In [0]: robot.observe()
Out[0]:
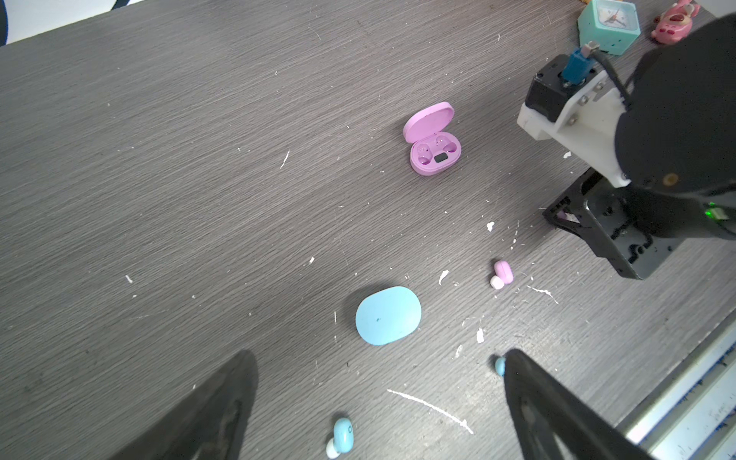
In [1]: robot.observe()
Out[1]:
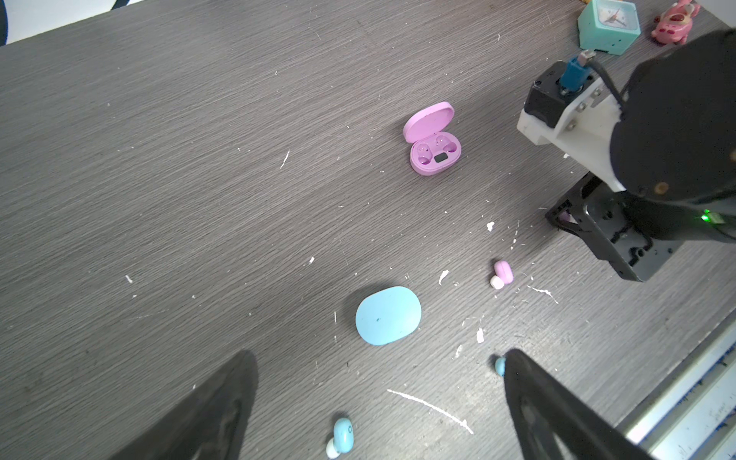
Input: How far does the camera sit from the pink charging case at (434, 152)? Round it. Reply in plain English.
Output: About 11 inches.
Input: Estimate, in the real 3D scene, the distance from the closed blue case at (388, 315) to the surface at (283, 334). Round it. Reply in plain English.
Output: 4 inches
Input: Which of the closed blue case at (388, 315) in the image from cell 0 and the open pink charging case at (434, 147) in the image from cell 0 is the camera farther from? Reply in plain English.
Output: I think the open pink charging case.
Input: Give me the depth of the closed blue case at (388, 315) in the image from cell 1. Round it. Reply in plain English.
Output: Estimated at 9 inches.
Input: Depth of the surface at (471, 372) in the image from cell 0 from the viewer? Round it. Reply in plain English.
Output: The camera is 9 inches from the surface at (471, 372) in the image from cell 0.
